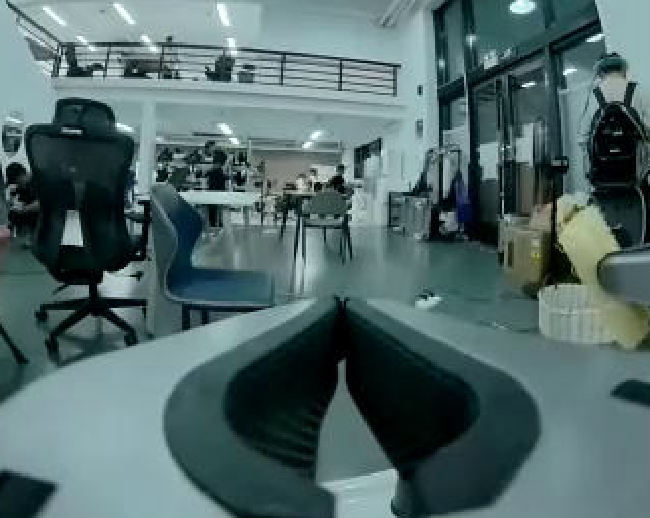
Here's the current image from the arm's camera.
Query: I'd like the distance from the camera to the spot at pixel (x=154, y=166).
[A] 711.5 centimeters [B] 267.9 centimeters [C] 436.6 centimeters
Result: C
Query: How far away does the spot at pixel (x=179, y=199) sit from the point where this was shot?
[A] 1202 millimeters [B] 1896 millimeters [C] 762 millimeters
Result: A
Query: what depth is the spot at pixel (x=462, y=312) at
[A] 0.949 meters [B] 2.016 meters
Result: B
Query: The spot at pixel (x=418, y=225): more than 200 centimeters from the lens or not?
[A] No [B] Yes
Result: B
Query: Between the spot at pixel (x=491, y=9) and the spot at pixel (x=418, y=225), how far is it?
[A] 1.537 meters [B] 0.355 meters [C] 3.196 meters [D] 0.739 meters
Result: C
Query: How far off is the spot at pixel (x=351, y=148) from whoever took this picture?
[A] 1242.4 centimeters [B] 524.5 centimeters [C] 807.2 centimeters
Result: B
